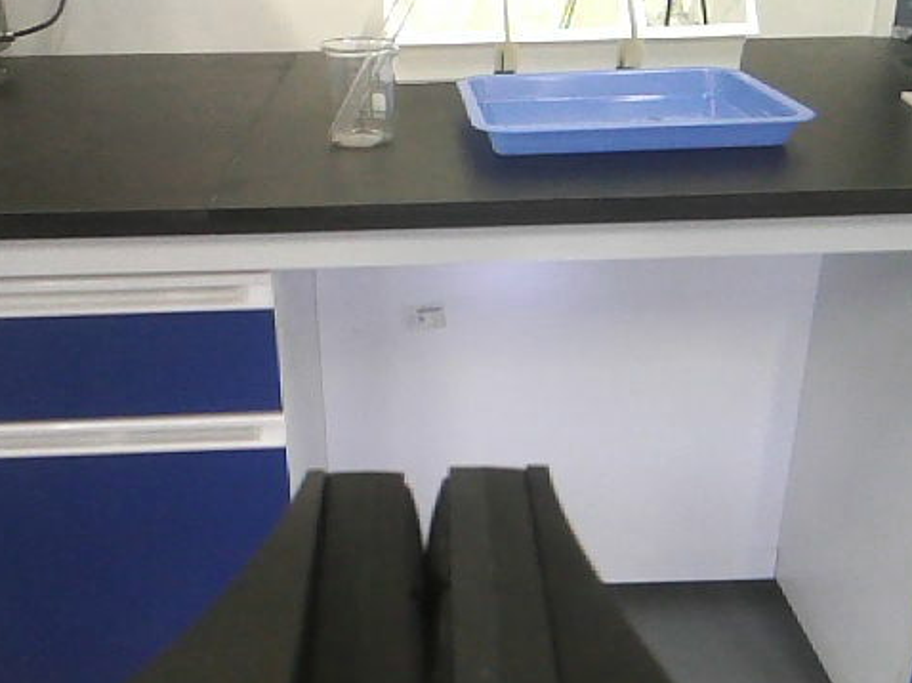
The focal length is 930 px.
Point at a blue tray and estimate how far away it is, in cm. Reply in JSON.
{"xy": [685, 96], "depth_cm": 108.5}
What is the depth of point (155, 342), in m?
0.852
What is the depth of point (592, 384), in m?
1.272
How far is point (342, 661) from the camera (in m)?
0.084
